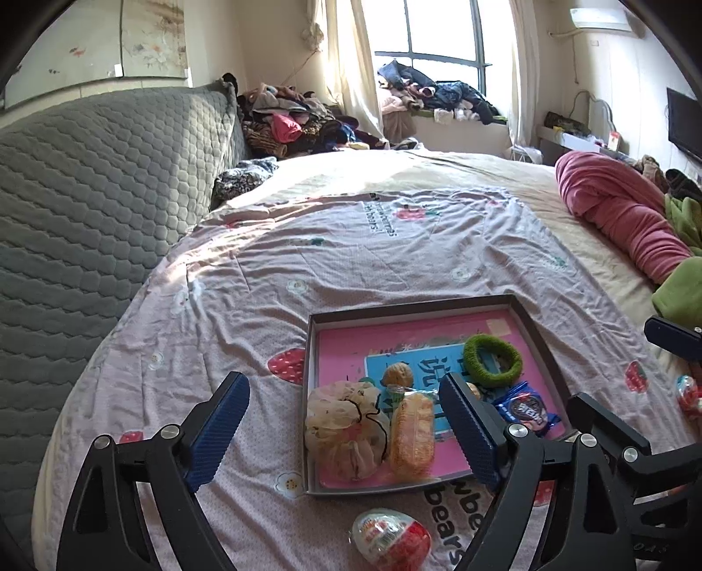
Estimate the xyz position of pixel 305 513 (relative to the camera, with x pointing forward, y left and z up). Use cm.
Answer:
(20.3, 4.1, -20.6)

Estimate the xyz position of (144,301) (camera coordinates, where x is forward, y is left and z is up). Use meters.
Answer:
(0.426, 0.399, -0.001)

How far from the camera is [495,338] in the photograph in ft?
1.028

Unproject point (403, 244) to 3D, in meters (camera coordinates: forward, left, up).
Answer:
(0.513, -0.110, 0.110)

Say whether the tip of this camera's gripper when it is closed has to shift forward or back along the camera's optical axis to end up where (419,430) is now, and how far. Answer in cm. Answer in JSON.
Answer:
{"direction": "forward", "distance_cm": 10.5}

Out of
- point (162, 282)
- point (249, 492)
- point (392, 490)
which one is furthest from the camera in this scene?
point (162, 282)

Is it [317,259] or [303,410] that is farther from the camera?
[317,259]

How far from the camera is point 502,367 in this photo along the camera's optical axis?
0.993ft

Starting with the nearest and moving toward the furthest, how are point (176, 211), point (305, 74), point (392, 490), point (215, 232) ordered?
point (392, 490) < point (215, 232) < point (176, 211) < point (305, 74)

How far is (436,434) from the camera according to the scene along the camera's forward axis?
0.834 ft

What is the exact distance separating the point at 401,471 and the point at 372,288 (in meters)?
0.283

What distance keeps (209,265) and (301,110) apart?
1458 millimetres

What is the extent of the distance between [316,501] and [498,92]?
3.545 meters

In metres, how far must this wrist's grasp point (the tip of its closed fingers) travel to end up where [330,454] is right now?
0.147

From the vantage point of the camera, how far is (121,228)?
0.497 meters

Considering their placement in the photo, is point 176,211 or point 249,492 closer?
point 249,492

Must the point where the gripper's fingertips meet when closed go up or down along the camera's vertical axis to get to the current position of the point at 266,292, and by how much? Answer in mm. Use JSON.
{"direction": "up", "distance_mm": 49}

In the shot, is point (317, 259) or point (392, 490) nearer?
point (392, 490)

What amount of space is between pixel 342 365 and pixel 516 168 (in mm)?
1359

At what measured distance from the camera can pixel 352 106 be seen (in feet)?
6.021

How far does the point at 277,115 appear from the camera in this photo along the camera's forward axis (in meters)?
1.337

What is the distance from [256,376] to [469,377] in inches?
10.61

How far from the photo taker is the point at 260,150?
1.356m

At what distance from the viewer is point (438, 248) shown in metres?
0.493

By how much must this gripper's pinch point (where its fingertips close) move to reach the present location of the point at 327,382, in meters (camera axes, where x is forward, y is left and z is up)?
(0.187, 0.024, -0.063)

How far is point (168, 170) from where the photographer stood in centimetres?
68.5

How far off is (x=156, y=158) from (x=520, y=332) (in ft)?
3.407
